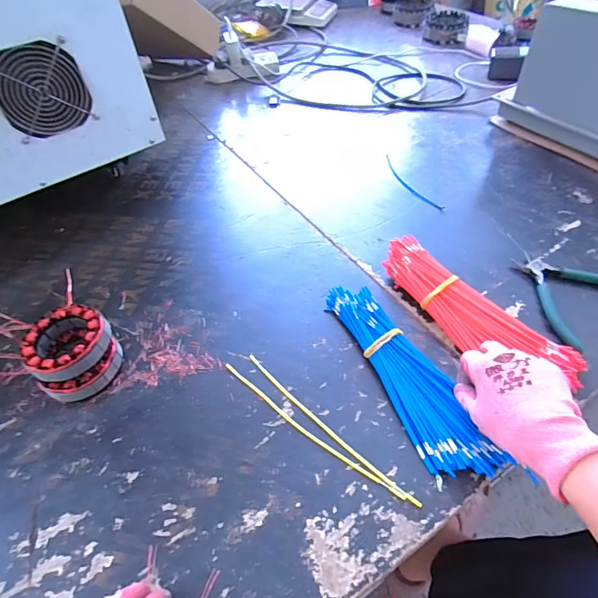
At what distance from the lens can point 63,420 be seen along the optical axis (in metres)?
0.441

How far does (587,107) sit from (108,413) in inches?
32.24

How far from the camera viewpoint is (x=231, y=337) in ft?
1.620

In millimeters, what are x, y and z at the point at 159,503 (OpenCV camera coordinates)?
(-129, 188, 375)

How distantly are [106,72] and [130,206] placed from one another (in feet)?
0.657

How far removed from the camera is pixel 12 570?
0.351 meters

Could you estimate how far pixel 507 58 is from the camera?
0.852m

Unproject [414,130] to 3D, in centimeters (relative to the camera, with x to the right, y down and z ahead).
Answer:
(21.9, -32.0, 77.2)

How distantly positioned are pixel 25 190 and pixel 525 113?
841mm

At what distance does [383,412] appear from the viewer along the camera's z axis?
417mm

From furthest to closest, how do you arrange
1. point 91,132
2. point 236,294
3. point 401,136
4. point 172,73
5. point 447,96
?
point 172,73
point 447,96
point 401,136
point 91,132
point 236,294

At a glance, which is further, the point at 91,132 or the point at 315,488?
the point at 91,132

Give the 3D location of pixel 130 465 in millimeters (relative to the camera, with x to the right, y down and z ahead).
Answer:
(-167, 165, 402)

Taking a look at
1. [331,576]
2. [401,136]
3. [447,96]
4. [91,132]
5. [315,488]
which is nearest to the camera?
[331,576]

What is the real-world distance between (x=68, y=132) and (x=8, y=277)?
0.764ft

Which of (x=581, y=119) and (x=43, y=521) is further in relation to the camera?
(x=581, y=119)

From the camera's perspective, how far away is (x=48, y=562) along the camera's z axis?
35.2 centimetres

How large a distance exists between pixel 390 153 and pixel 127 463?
0.633 meters

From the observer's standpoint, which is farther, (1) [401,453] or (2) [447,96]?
(2) [447,96]

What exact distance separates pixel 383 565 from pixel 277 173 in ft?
1.906

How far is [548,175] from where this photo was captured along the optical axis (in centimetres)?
65.7

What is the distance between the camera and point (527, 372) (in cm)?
33.4

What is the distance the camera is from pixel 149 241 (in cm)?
62.5
